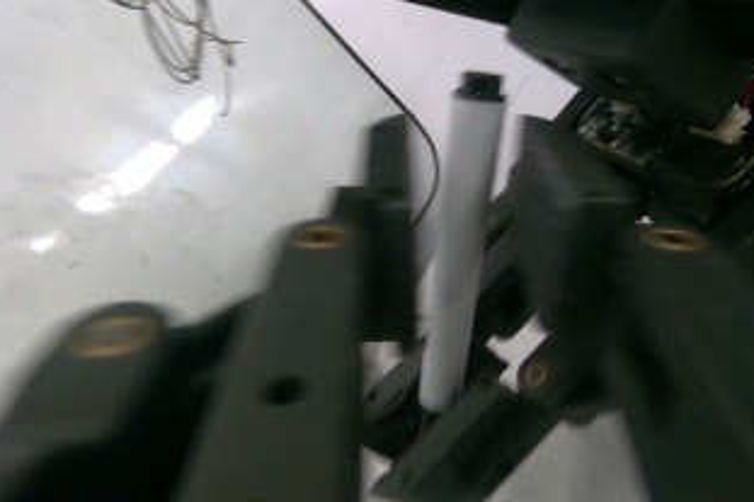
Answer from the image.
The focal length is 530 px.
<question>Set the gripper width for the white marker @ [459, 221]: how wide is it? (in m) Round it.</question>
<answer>0.01</answer>
